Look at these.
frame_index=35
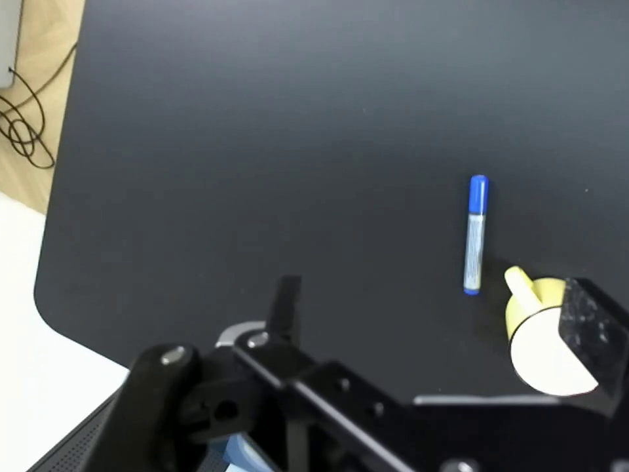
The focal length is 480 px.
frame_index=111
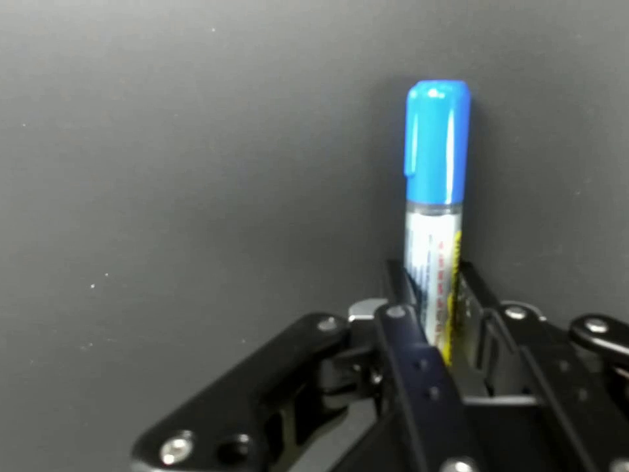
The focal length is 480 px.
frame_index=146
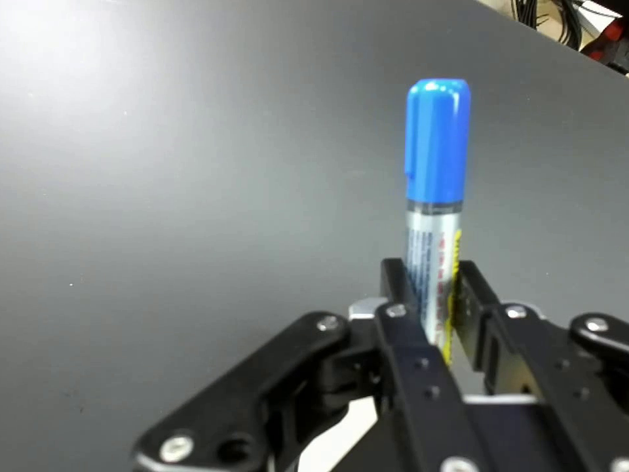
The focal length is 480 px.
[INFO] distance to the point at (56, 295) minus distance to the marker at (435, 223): 188 millimeters.
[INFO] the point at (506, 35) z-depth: 387 millimeters.
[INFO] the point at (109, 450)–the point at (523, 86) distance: 398 millimeters.
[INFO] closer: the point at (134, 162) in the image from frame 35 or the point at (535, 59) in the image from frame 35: The point at (535, 59) in the image from frame 35.
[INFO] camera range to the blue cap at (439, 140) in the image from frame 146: 142 millimeters.
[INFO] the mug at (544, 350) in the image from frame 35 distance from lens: 424 millimeters.
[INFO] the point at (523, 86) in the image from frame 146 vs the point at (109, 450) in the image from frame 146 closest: The point at (109, 450) in the image from frame 146.
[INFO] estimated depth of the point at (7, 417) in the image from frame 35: 1053 millimeters.
